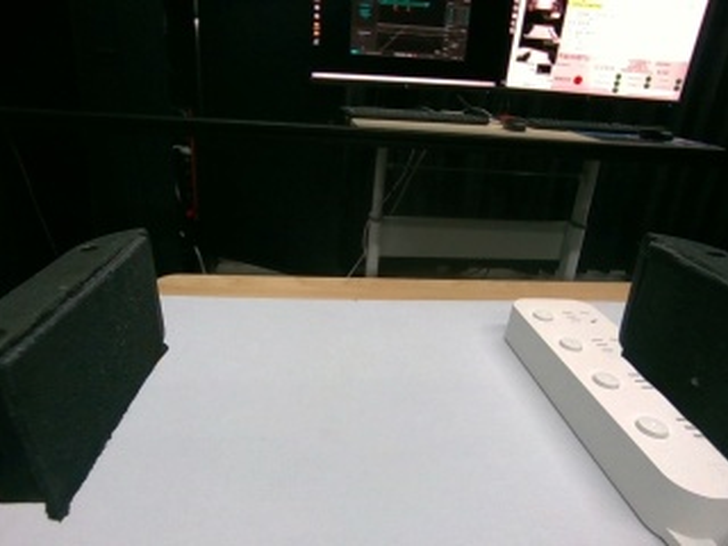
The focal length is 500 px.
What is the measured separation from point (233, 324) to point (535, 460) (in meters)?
0.242

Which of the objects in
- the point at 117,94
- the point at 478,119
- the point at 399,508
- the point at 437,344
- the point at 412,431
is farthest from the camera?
the point at 478,119

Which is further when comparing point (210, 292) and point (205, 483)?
point (210, 292)

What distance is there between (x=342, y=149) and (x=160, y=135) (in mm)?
996

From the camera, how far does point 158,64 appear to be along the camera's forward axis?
129.9 cm

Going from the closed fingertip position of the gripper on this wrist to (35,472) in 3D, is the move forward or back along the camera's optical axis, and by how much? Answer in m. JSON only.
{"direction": "back", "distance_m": 0.049}

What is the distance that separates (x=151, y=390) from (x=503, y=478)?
216 mm

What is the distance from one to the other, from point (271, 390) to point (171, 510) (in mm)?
102

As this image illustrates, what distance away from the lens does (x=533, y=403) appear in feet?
1.061

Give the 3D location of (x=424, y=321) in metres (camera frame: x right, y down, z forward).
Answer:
(0.051, 0.042, 0.423)

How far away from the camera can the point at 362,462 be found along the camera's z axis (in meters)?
0.263

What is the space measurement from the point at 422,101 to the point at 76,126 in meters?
1.132

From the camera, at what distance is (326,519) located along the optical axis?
0.746 ft

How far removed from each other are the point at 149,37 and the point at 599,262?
233.3 centimetres

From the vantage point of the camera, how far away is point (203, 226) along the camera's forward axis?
218.6cm

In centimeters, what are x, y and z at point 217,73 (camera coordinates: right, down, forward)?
(-56.9, -77.2, 190.0)

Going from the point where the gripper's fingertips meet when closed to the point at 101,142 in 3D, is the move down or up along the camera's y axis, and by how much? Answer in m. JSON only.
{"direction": "up", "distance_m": 0.335}

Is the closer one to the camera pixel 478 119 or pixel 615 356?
pixel 615 356

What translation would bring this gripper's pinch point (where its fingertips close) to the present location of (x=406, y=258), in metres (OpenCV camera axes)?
(0.180, -0.068, 2.110)

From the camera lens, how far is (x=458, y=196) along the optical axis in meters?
2.271

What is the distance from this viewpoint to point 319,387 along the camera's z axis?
32.4 cm

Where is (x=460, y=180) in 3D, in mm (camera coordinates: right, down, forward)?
(437, -417, 2245)

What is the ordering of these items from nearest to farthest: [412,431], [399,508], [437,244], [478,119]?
[399,508] < [412,431] < [478,119] < [437,244]

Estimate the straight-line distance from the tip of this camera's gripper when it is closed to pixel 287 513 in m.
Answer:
0.167

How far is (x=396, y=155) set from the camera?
2202 millimetres

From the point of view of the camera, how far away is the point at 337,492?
0.797 ft
